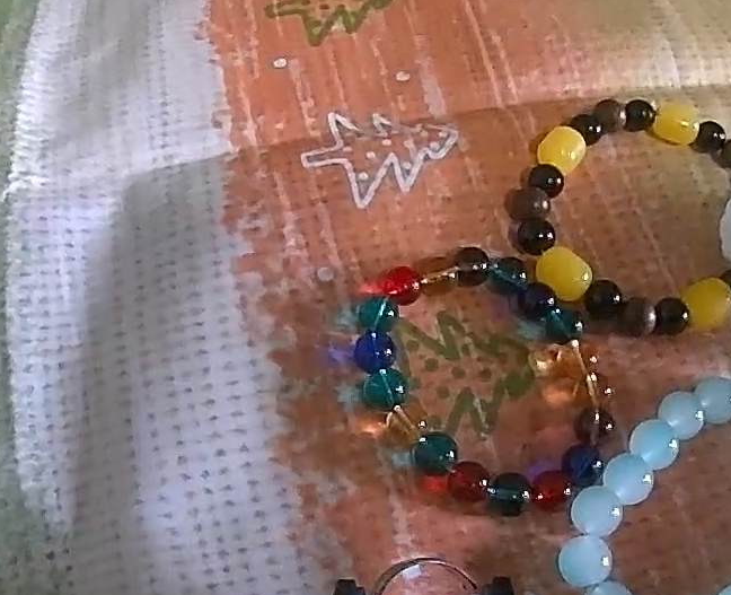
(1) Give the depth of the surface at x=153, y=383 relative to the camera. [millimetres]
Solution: The surface at x=153, y=383 sits about 158 mm away.
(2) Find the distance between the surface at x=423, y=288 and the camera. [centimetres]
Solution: Somewhere near 17.1 cm.
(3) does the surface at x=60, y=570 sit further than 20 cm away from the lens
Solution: no
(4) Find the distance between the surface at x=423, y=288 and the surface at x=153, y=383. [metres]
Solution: Looks like 0.069 m.
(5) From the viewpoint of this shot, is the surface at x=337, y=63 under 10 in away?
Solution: yes
